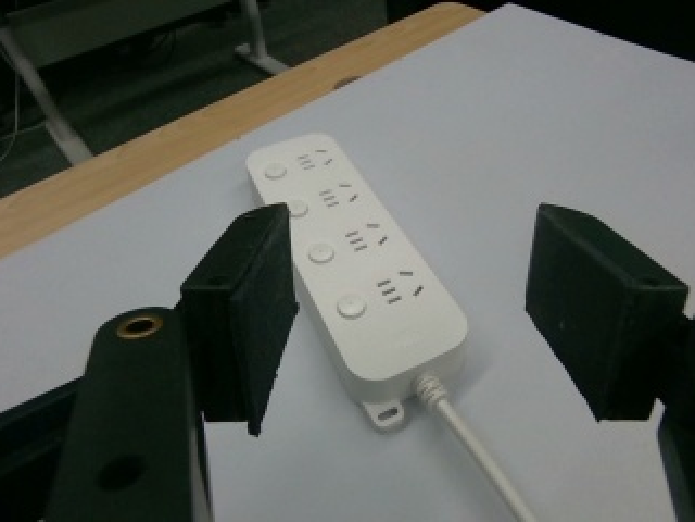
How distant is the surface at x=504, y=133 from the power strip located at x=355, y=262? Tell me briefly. Just about 0.213m.
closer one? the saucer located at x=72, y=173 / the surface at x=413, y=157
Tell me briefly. I don't see a saucer.
